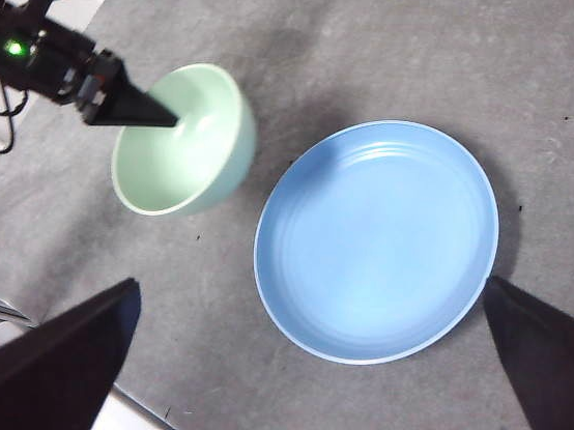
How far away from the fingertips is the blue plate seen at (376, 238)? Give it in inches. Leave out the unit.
10.2
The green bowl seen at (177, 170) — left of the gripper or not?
yep
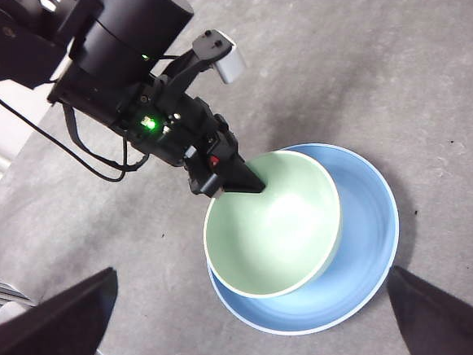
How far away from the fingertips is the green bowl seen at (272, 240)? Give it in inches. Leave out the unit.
10.2
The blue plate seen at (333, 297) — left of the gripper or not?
nope
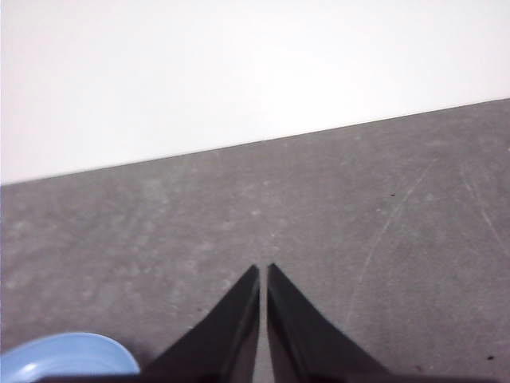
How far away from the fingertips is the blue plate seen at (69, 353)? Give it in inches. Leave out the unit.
11.4
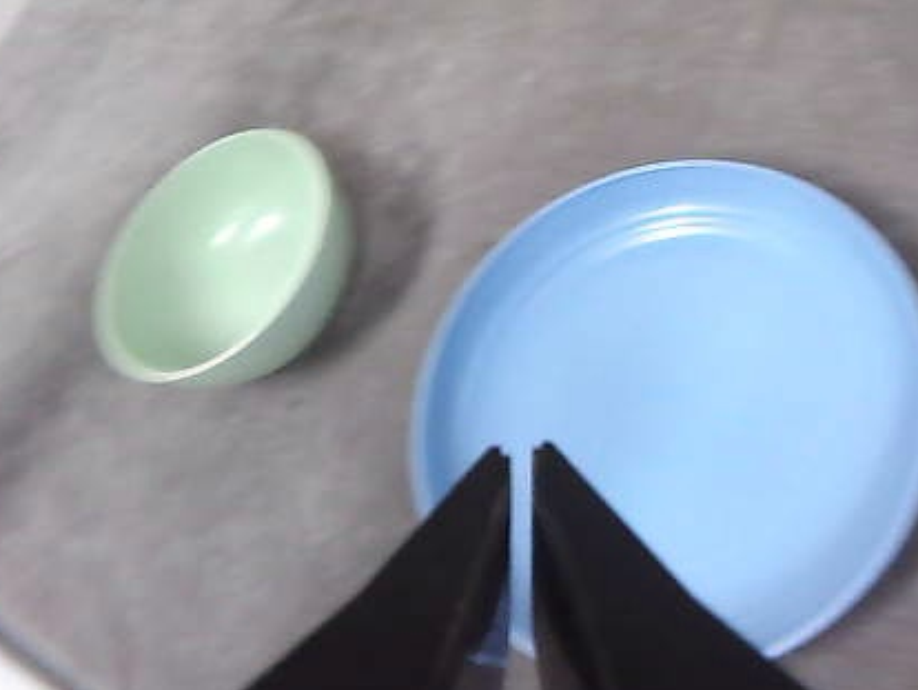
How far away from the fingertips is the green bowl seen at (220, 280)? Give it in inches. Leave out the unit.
17.6
